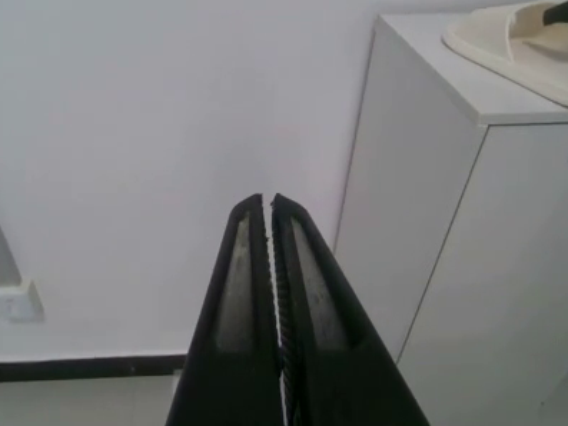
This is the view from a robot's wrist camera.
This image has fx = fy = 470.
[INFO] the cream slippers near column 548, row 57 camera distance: 38 cm.
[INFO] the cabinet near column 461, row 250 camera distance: 40 cm.
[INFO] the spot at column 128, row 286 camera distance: 68 cm.
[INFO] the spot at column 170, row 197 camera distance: 60 cm.
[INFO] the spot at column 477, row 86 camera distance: 36 cm.
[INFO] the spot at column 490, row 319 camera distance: 48 cm.
